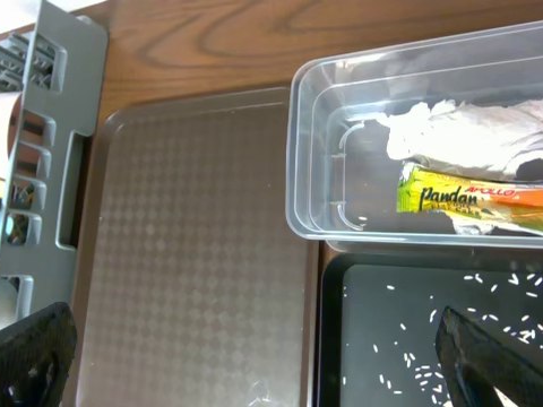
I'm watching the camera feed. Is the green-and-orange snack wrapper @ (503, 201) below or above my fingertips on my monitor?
The green-and-orange snack wrapper @ (503, 201) appears above the fingertips in the 2D image.
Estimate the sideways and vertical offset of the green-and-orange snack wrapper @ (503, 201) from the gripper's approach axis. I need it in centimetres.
Move the gripper 18.8 centimetres right and 4.2 centimetres down.
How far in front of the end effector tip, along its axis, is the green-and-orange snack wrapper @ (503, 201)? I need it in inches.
Around 7.0 inches forward.
